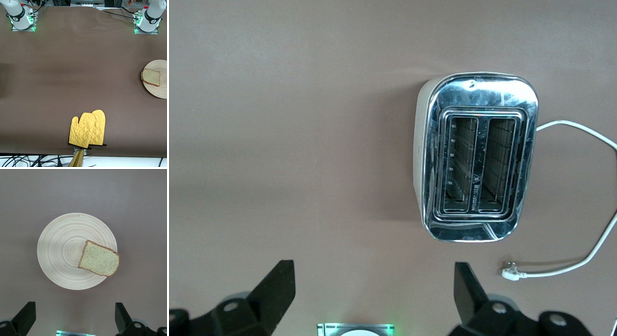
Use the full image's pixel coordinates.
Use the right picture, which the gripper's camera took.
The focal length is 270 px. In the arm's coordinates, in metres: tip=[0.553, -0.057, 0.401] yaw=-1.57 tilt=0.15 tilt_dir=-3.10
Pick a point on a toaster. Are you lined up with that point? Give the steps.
Toaster: pixel (477, 169)
Where the gripper would land: (385, 146)
Error right in the image ≈ 0.131 m
Error up in the image ≈ -0.001 m
Image right, in the arm's axes = (cos(yaw), sin(yaw)) = (cos(-1.57), sin(-1.57)) = (0.001, -1.000)
Image up, in the arm's axes = (-sin(yaw), cos(yaw)) = (1.000, 0.001)
Move = error right * image right + error up * image up = 0.131 * (0.001, -1.000) + (-0.001) * (1.000, 0.001) = (-0.001, -0.131) m
New position = tip + move = (0.553, -0.057) + (-0.001, -0.131) = (0.552, -0.188) m
Length of the move = sqrt((-0.001)^2 + (-0.131)^2) = 0.131 m
Lined up (within 0.02 m)? 0.131 >= 0.02, so no
